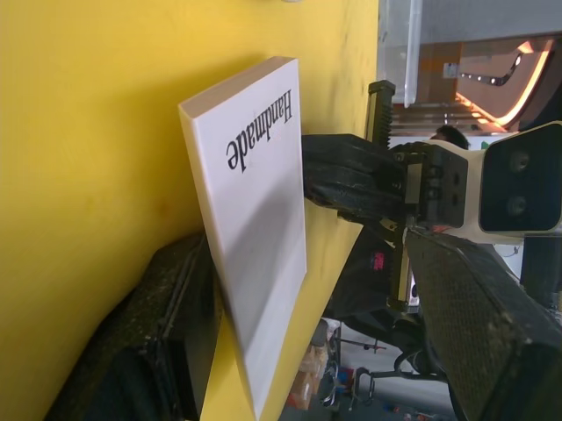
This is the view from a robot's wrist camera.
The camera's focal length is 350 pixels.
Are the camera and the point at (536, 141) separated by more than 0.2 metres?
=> No.
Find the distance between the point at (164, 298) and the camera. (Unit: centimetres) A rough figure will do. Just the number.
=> 6
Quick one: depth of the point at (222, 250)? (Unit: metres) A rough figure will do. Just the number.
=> 0.07
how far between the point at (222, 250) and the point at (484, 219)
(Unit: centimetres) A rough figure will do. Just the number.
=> 13
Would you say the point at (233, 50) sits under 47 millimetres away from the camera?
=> No.
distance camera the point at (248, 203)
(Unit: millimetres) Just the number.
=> 81
